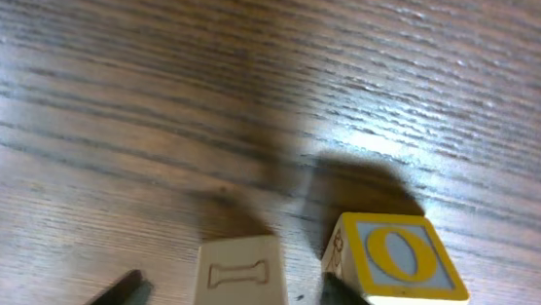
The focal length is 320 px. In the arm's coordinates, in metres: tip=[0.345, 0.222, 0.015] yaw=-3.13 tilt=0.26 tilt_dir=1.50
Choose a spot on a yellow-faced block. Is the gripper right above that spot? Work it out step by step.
Yellow-faced block: pixel (385, 254)
Where the gripper would land: (232, 228)
Gap right in the image ~ 0.045 m
Gap up in the image ~ 0.010 m (measured in the arm's xy plane; from this camera angle, the point appears below the landing spot)
Image right, in the arm's axes = (cos(yaw), sin(yaw)) = (cos(-3.13), sin(-3.13)) = (-1.000, -0.012)
Image up, in the arm's axes = (-sin(yaw), cos(yaw)) = (0.012, -1.000)
Move = gap right * image right + gap up * image up = 0.045 * (-1.000, -0.012) + 0.010 * (0.012, -1.000) = (-0.045, -0.011) m
Goal = tip + move = (0.345, 0.222) + (-0.045, -0.011) = (0.300, 0.211) m
Distance to move = sqrt((-0.045)**2 + (-0.011)**2) = 0.046 m
Lined up (within 0.02 m)? 0.046 >= 0.02, so no
